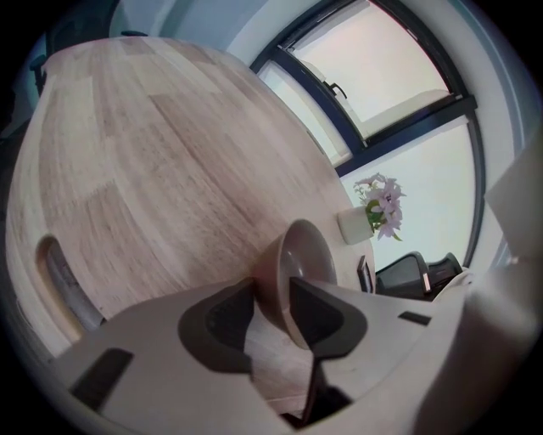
the point at (x=252, y=182) further than 100 millimeters from cam
Yes or no?
Answer: Yes.
Please tell me the depth of the bowl as seen from the camera. Use mm. Tell me briefly.
Answer: Maybe 144 millimeters.
